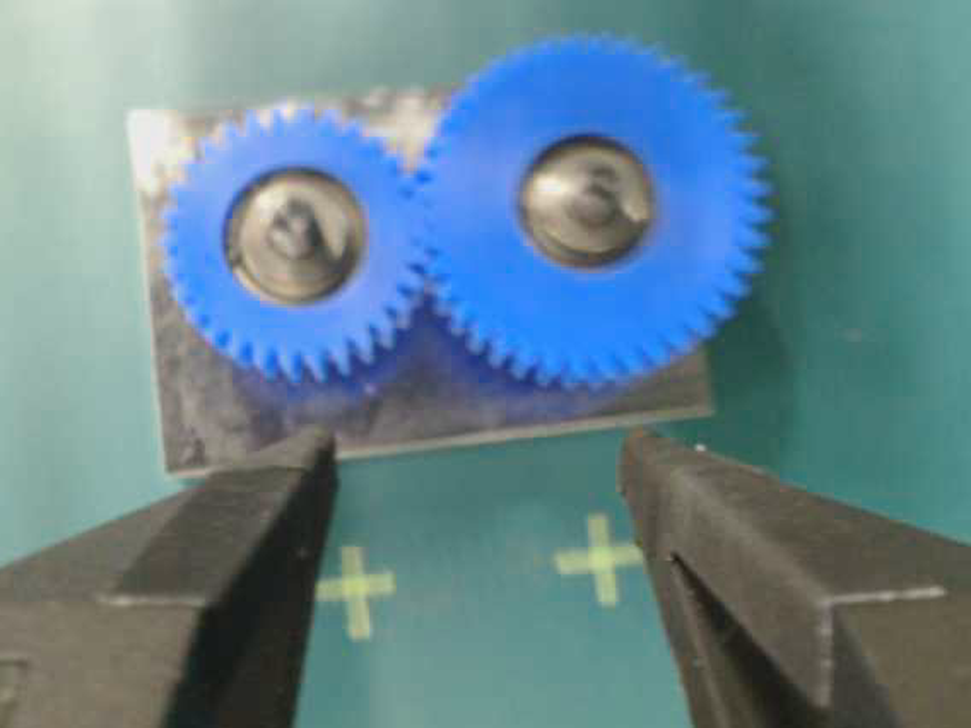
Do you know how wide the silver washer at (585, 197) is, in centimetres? 3.2 centimeters
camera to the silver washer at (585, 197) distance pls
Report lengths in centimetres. 27.6 centimeters
